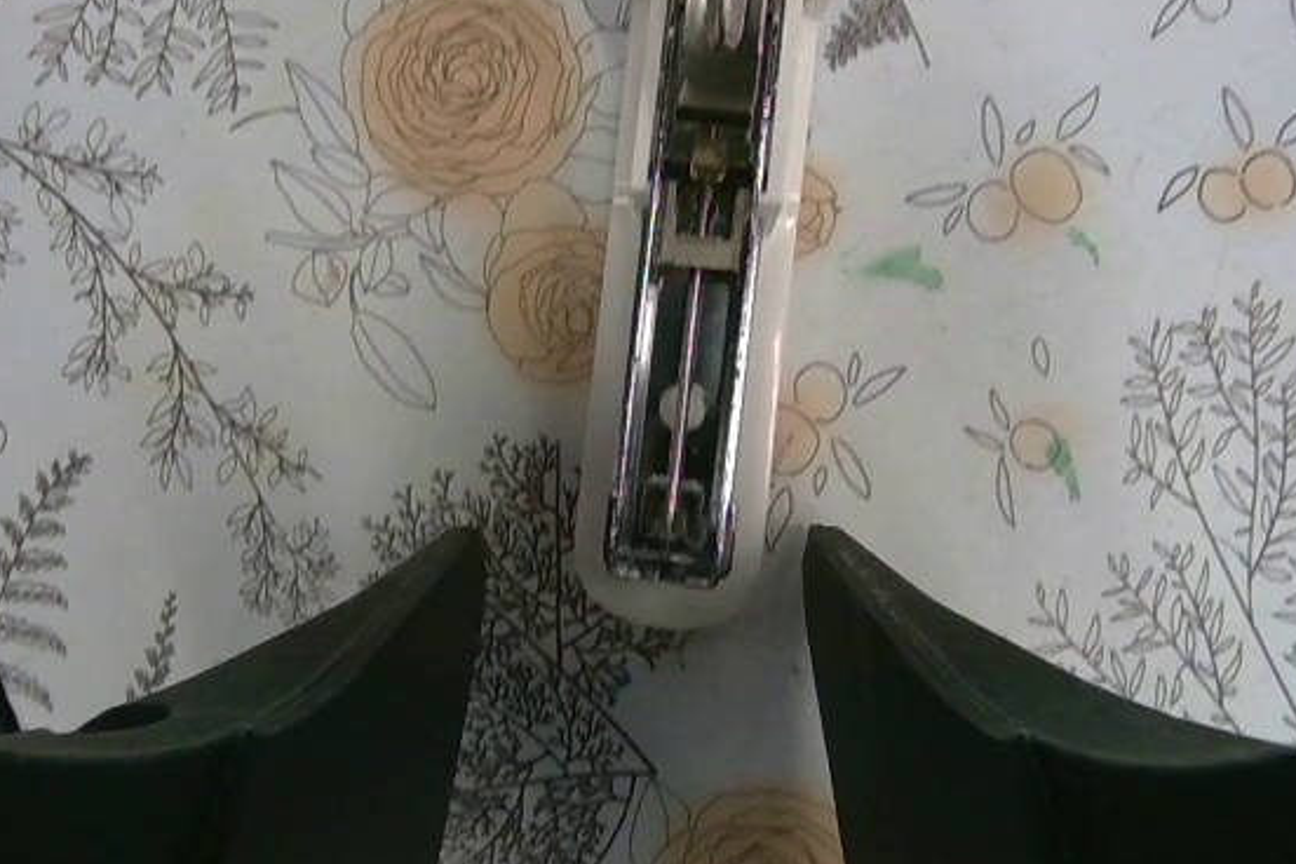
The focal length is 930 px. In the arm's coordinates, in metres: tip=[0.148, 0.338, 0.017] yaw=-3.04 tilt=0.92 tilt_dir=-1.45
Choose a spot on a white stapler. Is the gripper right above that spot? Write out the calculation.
White stapler: at (698, 257)
Spot straight below the gripper: (642, 549)
Offset right in the picture: about 0.009 m
Offset up in the picture: about 0.042 m
Picture right, in the arm's axes = (cos(yaw), sin(yaw)) = (cos(-3.04), sin(-3.04)) = (-0.995, -0.101)
Picture up, in the arm's axes = (-sin(yaw), cos(yaw)) = (0.101, -0.995)
Move = offset right * picture right + offset up * picture up = 0.009 * (-0.995, -0.101) + 0.042 * (0.101, -0.995) = (-0.005, -0.043) m
Goal = tip + move = (0.148, 0.338) + (-0.005, -0.043) = (0.143, 0.295) m
Distance to move = sqrt((-0.005)^2 + (-0.043)^2) = 0.043 m
Lined up (within 0.02 m)? 0.043 >= 0.02, so no
